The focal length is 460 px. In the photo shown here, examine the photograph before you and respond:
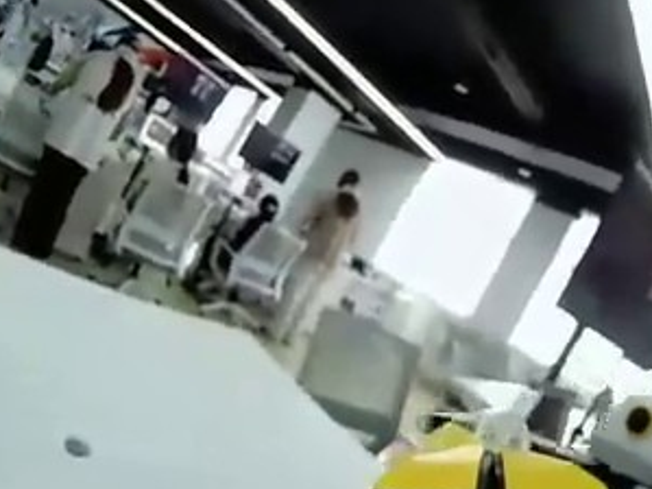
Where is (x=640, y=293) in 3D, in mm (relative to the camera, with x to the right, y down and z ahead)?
(697, 120, 865)

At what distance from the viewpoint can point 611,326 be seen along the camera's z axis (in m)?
0.857

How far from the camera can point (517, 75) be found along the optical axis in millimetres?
3111

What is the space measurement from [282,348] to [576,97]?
3.031 meters

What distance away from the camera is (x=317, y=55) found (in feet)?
18.058

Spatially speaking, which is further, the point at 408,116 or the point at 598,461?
the point at 408,116

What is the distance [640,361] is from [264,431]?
0.907 metres

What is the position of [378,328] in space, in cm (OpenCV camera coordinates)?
(19.0, 31.5, 172.3)

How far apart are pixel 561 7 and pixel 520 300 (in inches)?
132.91

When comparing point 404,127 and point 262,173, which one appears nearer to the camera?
point 262,173

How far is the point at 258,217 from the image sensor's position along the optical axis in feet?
11.324

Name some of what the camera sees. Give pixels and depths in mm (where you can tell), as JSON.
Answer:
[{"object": "wall screen", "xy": [640, 269], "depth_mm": 848}, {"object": "pale table", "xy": [33, 470]}]

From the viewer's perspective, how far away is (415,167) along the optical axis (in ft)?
19.418

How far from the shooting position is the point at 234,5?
16.662 ft

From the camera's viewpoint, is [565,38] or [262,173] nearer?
[565,38]

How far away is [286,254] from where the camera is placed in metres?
3.520

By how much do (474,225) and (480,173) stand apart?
73.0 centimetres

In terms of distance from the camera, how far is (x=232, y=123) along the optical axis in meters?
6.936
